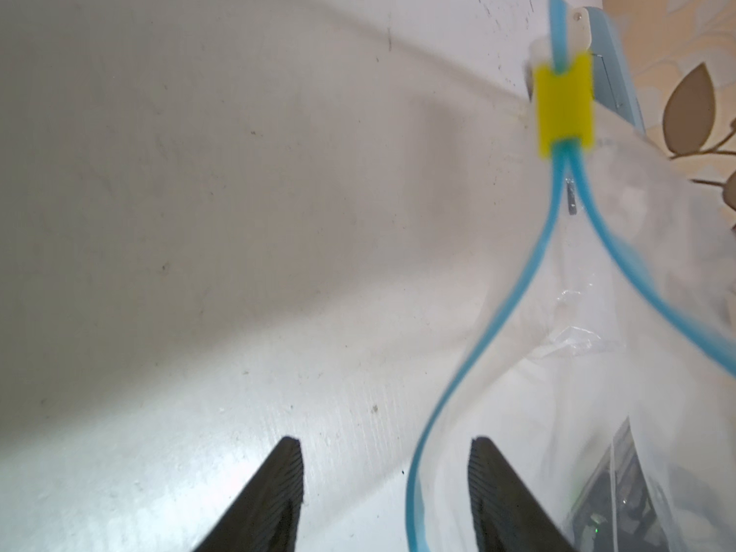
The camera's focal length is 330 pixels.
The distance separating the surface at 7,338 and the surface at 478,77 is roughly 12.1 inches.
The distance separating the surface at 478,519 and the surface at 394,339 is roughly 4.9 inches.
The distance separating the surface at 184,3 and the surface at 368,298 is roughly 6.0 inches.
From the lens, the surface at 478,519 is about 3.4 inches away.
Ranking the surface at 184,3 and the surface at 394,339 by depth, the farther comes out as the surface at 394,339.
When the surface at 7,338 and the surface at 478,77 are compared by distance to the camera, the closer is the surface at 7,338.
The camera depth at the surface at 471,535 is 10.1 inches.
